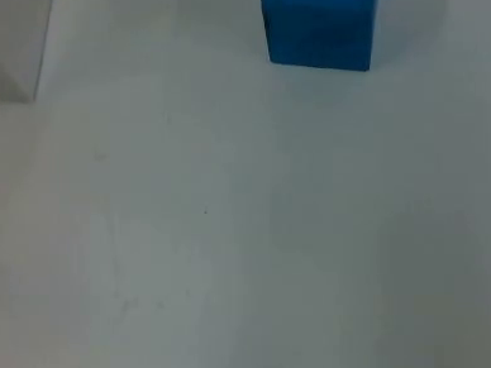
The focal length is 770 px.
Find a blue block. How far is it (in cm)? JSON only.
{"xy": [319, 12], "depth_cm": 33.2}
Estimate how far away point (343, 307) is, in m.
0.349
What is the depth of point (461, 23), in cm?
38.0
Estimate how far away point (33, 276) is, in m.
0.361
